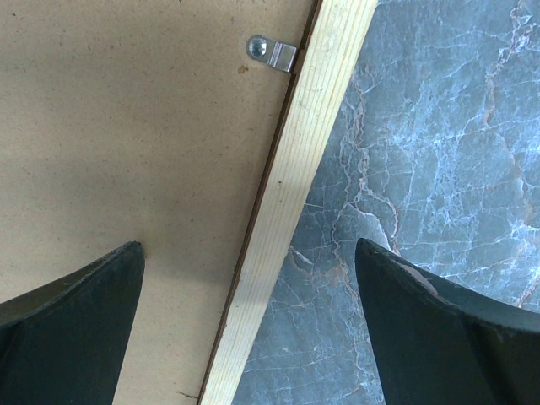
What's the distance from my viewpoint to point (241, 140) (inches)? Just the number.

5.1

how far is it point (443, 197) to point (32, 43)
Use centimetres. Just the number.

15.9

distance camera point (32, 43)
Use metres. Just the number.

0.115

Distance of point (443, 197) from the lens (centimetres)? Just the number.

14.9

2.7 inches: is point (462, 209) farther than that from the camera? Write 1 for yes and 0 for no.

1

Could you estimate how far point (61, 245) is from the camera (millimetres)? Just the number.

149

